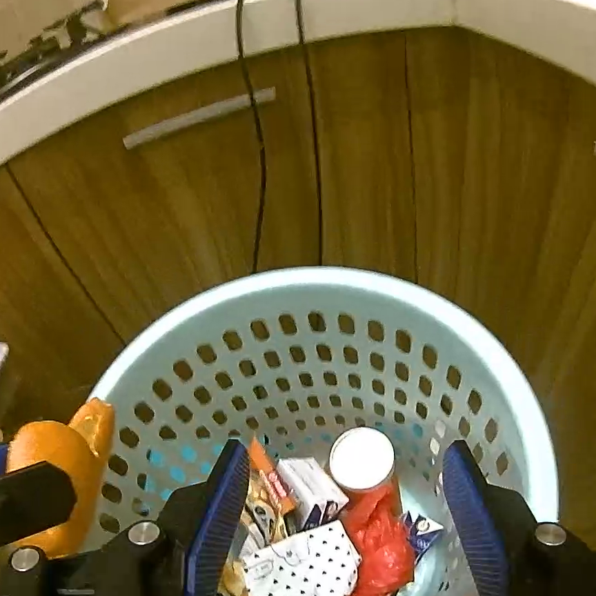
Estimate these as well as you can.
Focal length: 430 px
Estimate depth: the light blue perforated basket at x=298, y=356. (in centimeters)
I'd estimate 32.0 cm.
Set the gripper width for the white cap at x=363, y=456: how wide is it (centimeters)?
About 4.9 cm, judging by the image.
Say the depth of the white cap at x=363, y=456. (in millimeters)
It's about 316 mm away.
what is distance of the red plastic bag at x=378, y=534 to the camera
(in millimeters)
It's about 314 mm away.
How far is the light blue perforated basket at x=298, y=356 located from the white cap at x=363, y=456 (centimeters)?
Around 9.0 cm.
